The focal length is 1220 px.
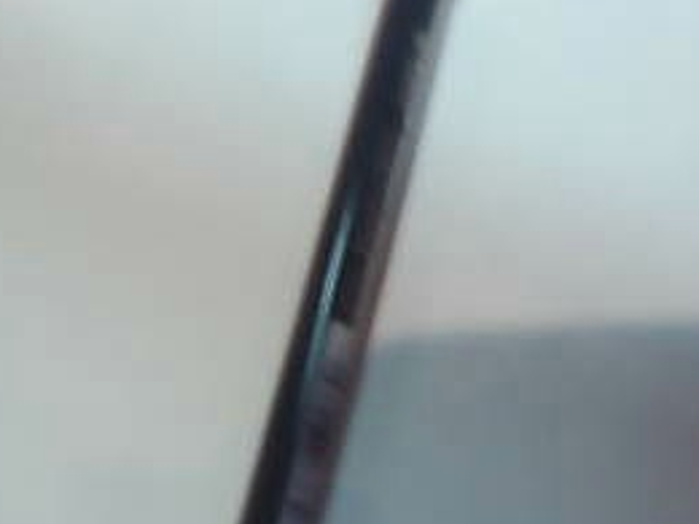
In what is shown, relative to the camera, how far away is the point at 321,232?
0.504ft

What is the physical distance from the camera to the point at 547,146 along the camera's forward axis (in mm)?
151

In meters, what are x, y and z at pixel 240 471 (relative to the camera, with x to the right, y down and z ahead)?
(-0.013, 0.024, 0.142)

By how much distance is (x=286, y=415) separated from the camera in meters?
0.143

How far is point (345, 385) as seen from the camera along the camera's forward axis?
14.4cm

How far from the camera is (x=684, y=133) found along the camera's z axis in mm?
147

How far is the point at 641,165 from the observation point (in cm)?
14.6

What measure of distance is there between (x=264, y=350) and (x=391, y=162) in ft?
0.095

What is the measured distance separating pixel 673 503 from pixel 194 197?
0.237 feet

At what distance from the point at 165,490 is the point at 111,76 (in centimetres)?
6.3

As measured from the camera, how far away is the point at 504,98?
156 mm

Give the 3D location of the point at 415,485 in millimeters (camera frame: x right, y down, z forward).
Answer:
(7, 25, 136)

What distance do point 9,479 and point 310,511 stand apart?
3.9 centimetres

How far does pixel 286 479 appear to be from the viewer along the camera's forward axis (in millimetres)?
140

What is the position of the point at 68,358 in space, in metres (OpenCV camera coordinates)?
(-0.036, 0.012, 0.155)

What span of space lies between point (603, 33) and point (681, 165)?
22 millimetres

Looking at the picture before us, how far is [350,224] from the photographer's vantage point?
153mm

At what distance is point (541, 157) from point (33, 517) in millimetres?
76
